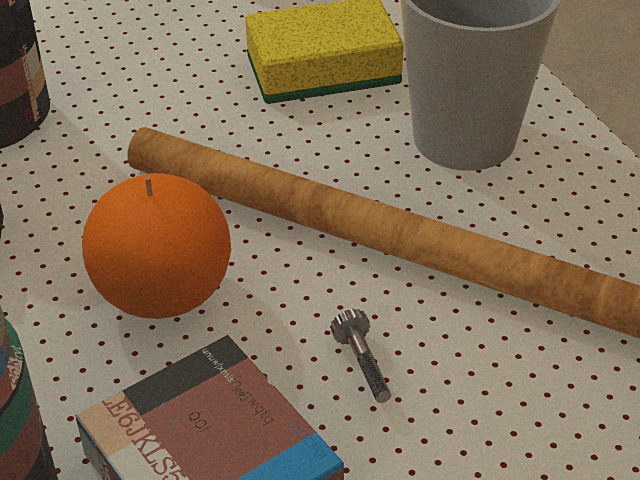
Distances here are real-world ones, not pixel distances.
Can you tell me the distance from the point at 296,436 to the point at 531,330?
148 mm

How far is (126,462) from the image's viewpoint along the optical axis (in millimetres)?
481

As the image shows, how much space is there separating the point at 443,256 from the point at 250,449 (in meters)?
0.158

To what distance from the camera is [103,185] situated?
0.657m

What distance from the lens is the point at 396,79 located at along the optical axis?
2.371ft

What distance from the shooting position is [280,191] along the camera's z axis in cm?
61.7

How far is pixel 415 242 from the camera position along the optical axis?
59.1 centimetres

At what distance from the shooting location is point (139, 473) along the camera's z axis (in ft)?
1.566

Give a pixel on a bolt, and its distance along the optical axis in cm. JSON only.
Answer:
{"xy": [354, 335], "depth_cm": 55.4}

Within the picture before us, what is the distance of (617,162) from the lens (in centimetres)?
66.9

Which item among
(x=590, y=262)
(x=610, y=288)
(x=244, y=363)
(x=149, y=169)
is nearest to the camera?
(x=244, y=363)

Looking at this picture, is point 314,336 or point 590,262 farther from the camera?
point 590,262

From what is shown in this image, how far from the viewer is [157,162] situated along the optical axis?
643mm

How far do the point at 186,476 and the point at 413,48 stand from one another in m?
0.270

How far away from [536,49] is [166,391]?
26.8cm

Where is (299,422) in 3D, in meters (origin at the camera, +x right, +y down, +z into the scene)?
(-0.009, 0.079, 0.496)

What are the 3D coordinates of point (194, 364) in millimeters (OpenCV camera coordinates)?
(-57, 56, 520)

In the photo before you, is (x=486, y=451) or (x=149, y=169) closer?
(x=486, y=451)
